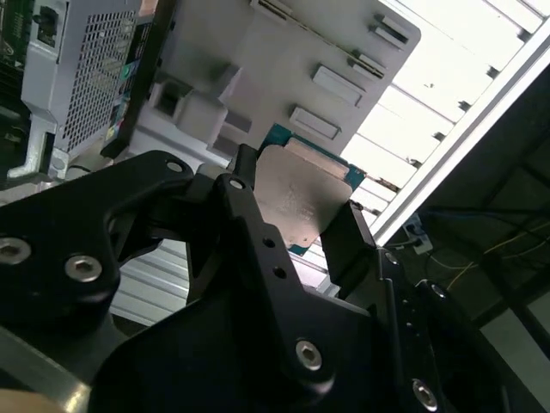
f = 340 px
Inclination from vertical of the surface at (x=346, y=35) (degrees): 89 deg
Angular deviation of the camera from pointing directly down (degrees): 32 deg
